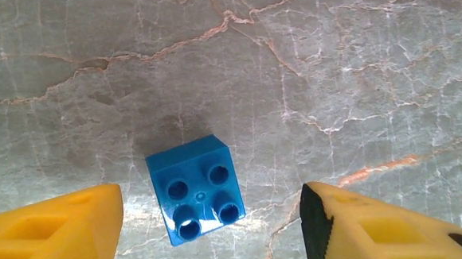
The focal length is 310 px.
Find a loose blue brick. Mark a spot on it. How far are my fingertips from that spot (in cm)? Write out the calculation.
Where the fingertips would meet: pixel (208, 199), depth ≈ 9.4 cm
Loose blue brick: pixel (194, 189), depth ≈ 11.2 cm
Ahead = object depth − fingertip depth = 11.2 − 9.4 = 1.8 cm
Right of the fingertips ≈ -0.5 cm
Down from the fingertips ≈ 0.3 cm
Total distance = √(ahead² + right² + down²) = √(1.8² + (-0.5)² + 0.3²) = 1.9 cm
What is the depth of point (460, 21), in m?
0.174
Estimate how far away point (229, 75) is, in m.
0.140
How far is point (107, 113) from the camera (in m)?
0.127
